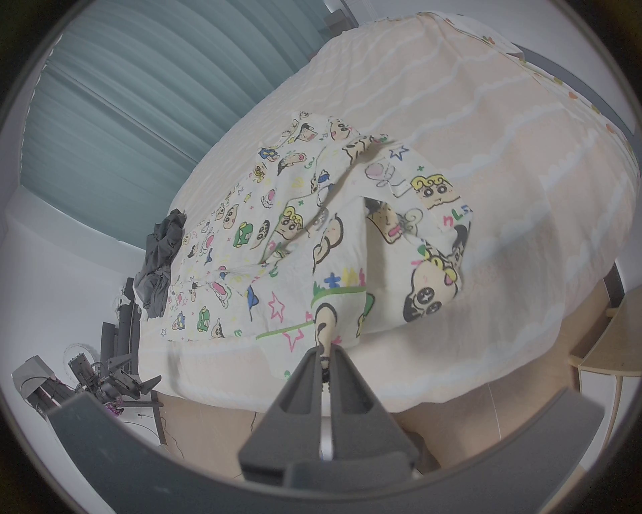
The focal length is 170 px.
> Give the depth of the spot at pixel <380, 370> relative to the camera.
Looks like 4.8 inches.
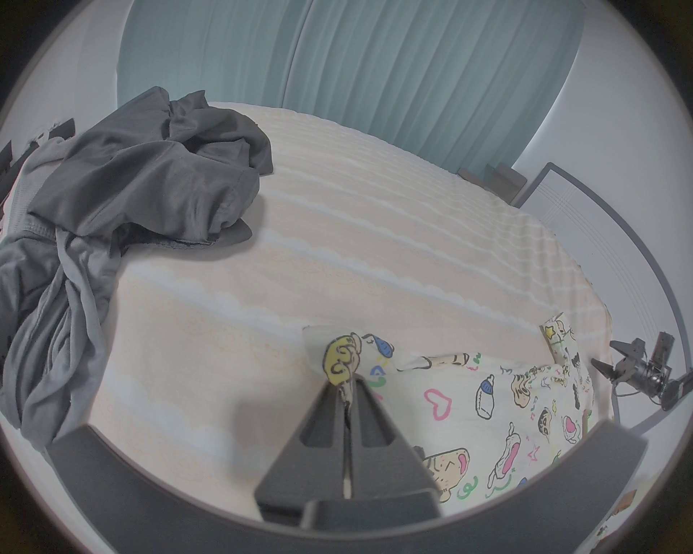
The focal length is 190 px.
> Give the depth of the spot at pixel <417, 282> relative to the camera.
Looks like 7.3 inches.
